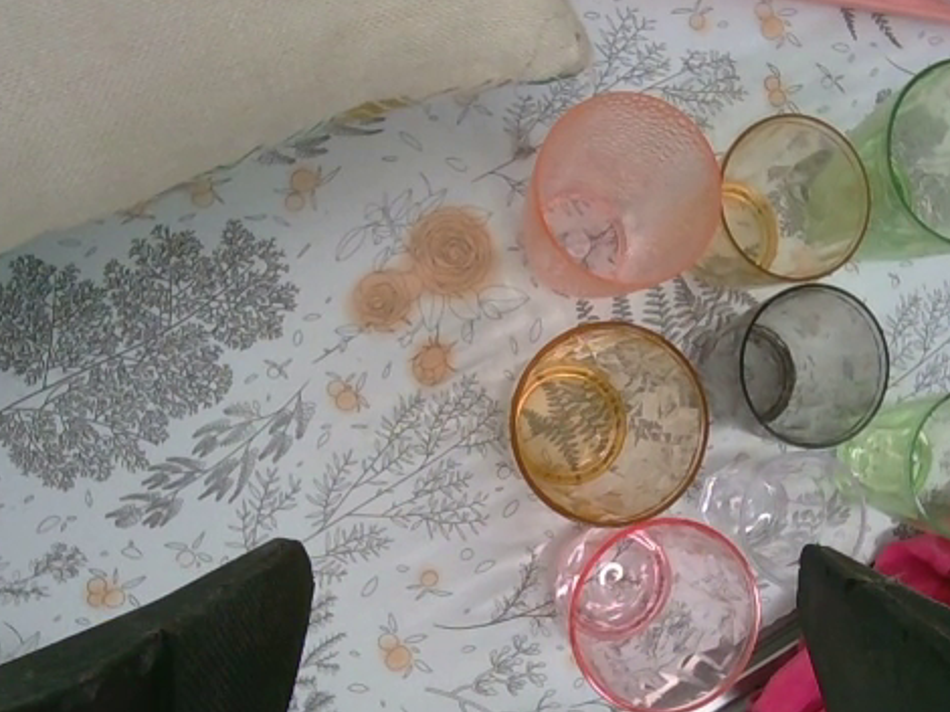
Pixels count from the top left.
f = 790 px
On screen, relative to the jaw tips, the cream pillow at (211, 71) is higher.
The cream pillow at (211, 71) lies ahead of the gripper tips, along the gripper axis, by 193 millimetres.
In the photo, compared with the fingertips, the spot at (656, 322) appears higher.
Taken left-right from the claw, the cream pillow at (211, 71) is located 119 millimetres to the left.
